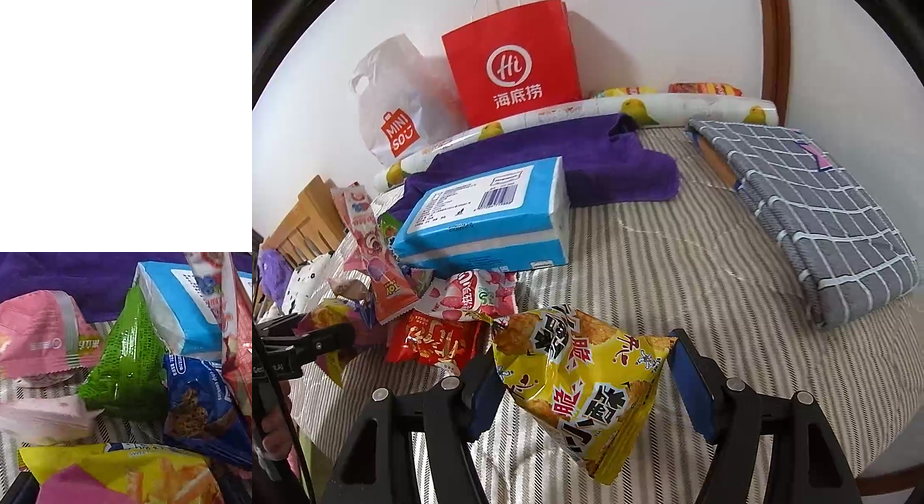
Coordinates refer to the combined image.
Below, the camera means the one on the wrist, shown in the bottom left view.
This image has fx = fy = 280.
Work out how far the blue bag at <199, 406> is from the camera's viewpoint. Use mm. 131
Work out how far pixel <16, 266> is from the camera's viewpoint. Use mm. 209
Work out how far the pink bag at <38, 334> is from the camera's viewpoint. Use mm. 144
Work out how far the green bag at <128, 365> is from the camera's viewpoint. Use mm. 153
Work out how far pixel <137, 469> is from the camera's viewpoint. Use mm. 92
Work out how far pixel <236, 256> is from the camera's viewpoint. Use mm. 373
